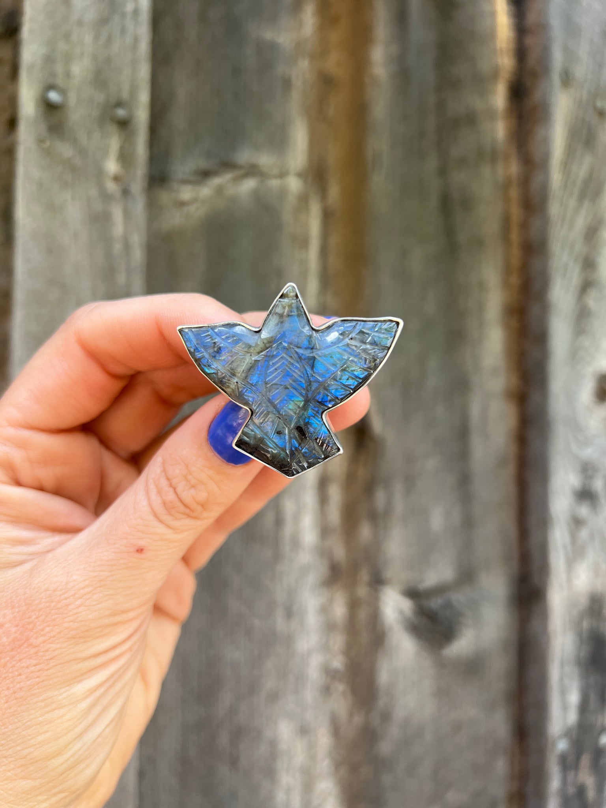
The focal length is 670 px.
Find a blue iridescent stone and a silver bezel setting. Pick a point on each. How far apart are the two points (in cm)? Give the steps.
Blue iridescent stone: at (290, 376), depth: about 16.6 cm
Silver bezel setting: at (314, 329), depth: about 16.9 cm
Offset across the image: about 1.3 cm
Depth offset = 16.9 - 16.6 = 0.3 cm
Distance = sqrt(offset across the image^2 + depth offset^2) = sqrt(1.3^2 + 0.3^2) = 1.3 cm
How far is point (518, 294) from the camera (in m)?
0.225
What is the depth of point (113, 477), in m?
0.224
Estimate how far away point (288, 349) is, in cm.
16.7
